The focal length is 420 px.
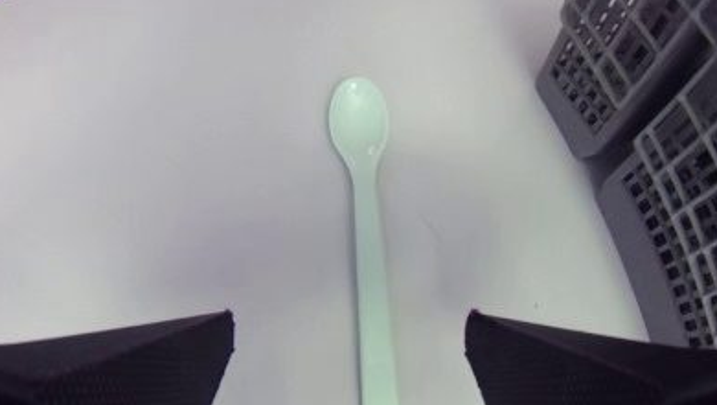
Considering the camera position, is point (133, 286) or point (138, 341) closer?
point (138, 341)

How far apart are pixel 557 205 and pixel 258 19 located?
16.9 cm

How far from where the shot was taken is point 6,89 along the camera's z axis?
186 mm

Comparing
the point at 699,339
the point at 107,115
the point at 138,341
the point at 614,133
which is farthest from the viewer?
the point at 107,115

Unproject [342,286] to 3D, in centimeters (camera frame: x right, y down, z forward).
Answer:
(-0.5, 2.9, 14.5)

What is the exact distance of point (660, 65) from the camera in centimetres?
10.1

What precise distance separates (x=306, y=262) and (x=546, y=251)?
0.303ft

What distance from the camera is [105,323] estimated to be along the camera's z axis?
136 mm

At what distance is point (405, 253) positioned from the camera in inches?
5.91

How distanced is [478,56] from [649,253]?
12.0cm

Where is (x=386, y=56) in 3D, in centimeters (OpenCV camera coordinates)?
(1.3, -6.9, 18.8)

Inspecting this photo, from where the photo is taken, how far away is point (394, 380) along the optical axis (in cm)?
13.1

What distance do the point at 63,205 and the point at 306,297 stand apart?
0.394ft

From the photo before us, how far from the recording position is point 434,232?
0.503 ft

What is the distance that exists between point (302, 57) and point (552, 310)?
15.3 centimetres

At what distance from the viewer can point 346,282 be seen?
5.73 inches

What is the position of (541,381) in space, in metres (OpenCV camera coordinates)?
(0.035, 0.034, 0.069)

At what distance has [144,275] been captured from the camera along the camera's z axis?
144mm

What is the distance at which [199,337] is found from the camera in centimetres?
8.2

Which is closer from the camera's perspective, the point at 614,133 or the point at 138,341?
the point at 138,341

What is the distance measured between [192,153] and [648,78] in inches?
6.88

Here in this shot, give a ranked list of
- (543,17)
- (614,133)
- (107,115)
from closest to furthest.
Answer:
1. (614,133)
2. (107,115)
3. (543,17)

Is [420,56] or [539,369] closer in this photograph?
[539,369]
